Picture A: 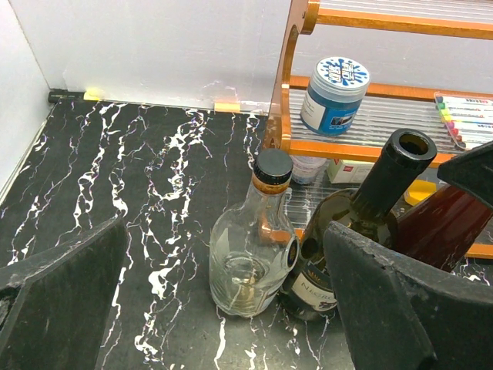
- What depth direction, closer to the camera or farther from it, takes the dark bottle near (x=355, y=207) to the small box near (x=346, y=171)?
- Farther.
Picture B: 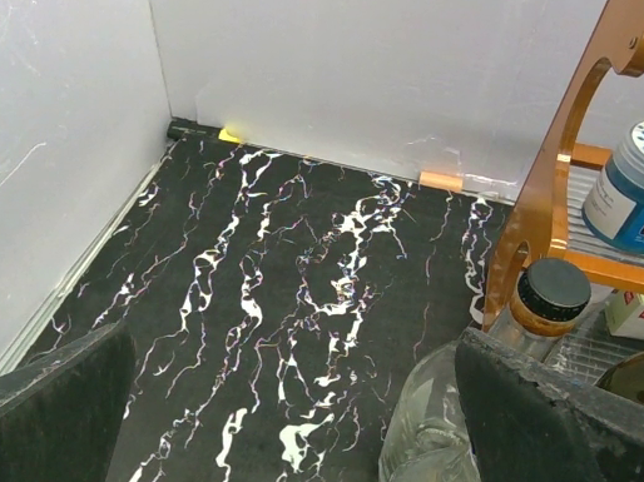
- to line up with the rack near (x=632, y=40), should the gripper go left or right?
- Right.
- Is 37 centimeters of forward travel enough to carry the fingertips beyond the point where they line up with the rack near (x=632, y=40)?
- Yep.
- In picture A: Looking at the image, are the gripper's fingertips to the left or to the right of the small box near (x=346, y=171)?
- Left.
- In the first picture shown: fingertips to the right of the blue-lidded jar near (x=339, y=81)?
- Nope.
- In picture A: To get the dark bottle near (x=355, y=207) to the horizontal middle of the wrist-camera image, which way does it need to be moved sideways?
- Left.
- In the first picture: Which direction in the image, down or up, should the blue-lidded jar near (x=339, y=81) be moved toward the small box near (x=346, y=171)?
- Down.
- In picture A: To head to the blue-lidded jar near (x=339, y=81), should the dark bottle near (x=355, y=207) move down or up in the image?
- Up.
